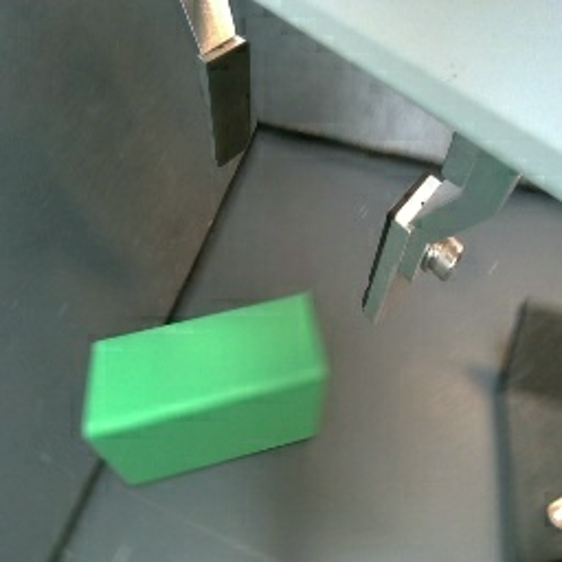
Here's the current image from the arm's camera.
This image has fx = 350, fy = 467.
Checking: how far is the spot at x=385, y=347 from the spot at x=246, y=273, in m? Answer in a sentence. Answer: Between the spot at x=385, y=347 and the spot at x=246, y=273, the distance is 0.102m.
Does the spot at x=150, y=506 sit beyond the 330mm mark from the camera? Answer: No
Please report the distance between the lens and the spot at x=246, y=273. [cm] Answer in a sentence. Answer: From the viewpoint of this photo, the spot at x=246, y=273 is 25.0cm away.
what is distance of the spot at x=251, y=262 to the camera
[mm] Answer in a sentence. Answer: The camera sees the spot at x=251, y=262 at a depth of 255mm.
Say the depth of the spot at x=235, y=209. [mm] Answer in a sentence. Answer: The z-distance from the camera to the spot at x=235, y=209 is 280mm.
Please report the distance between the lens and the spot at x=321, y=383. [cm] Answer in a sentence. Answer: The spot at x=321, y=383 is at a depth of 15.2cm.
